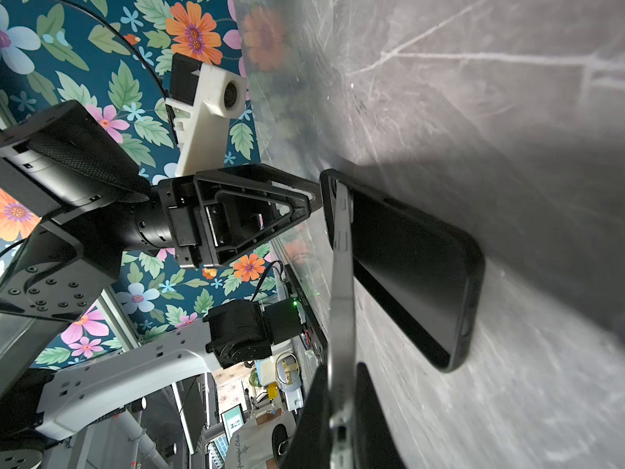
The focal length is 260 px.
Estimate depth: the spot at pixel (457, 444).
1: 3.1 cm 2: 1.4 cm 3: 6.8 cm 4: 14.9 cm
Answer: 4
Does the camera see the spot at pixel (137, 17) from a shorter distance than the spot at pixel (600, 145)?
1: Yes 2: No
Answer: 2
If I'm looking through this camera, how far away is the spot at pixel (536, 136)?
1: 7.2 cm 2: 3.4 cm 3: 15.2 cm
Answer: 1
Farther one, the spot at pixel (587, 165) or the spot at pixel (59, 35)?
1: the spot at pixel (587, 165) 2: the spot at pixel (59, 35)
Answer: 2
